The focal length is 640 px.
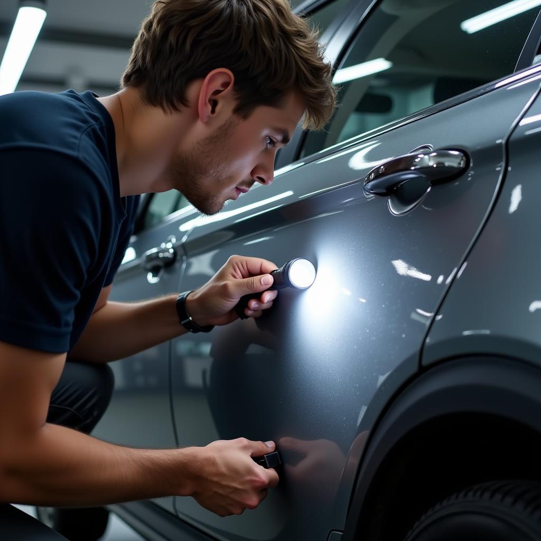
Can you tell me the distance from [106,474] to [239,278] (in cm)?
44

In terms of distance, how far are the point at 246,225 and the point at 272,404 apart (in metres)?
0.38

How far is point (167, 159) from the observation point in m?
1.23

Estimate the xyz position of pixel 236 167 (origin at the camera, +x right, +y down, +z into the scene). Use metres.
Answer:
(-0.06, -0.20, 1.23)

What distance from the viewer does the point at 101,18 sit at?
7039mm

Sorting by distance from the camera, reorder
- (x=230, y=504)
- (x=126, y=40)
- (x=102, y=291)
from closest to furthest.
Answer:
1. (x=230, y=504)
2. (x=102, y=291)
3. (x=126, y=40)

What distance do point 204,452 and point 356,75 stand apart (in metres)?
0.83

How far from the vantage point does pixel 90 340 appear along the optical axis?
1618mm

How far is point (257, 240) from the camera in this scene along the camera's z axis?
4.19 ft

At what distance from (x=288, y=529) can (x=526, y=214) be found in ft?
2.16

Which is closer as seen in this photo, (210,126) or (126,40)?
(210,126)

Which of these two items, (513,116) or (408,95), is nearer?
(513,116)

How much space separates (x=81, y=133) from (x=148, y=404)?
2.83 feet

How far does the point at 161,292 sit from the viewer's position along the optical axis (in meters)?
1.73

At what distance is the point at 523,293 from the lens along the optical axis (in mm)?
678

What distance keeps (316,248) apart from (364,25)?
62cm

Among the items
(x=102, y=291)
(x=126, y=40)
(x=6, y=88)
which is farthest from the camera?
(x=126, y=40)

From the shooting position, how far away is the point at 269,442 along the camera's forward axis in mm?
1113

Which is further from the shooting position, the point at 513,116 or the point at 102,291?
the point at 102,291

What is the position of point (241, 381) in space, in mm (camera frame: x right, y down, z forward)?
(-55, 211, 1222)

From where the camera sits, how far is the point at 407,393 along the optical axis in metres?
0.83

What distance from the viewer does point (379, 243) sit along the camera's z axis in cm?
91

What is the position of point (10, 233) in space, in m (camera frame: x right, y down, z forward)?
(-0.37, -0.05, 0.91)
